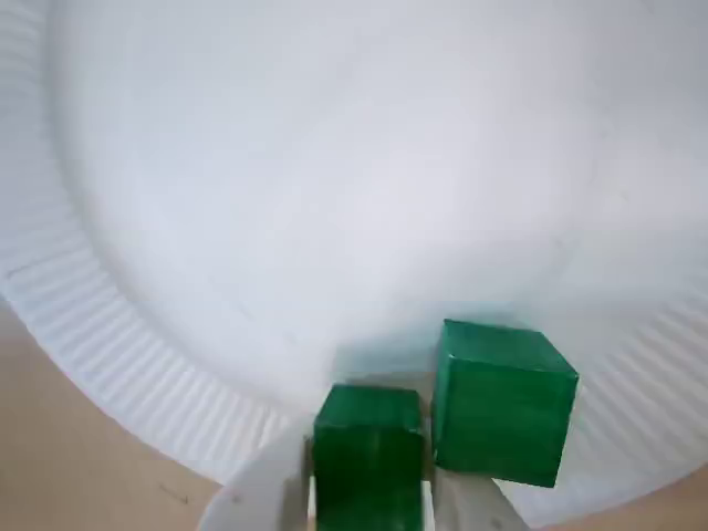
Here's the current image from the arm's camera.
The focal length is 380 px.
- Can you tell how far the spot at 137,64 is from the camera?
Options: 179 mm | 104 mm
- 104 mm
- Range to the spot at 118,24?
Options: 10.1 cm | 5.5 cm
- 10.1 cm
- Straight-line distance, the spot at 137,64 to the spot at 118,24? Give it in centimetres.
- 1.0 cm
